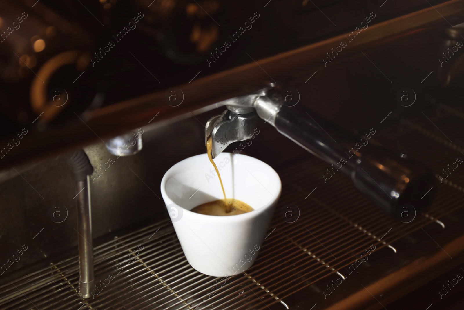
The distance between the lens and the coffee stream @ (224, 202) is 18 in.
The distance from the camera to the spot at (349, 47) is 12 in.
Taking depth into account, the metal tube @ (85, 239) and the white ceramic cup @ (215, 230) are 3 in apart.
